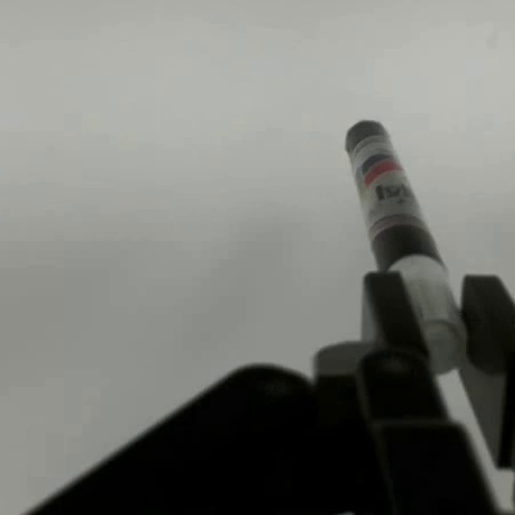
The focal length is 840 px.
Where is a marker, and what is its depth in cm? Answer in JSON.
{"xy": [402, 244], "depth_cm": 18.0}
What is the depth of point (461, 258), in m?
0.41
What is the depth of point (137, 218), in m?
0.41
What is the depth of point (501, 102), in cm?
41.4
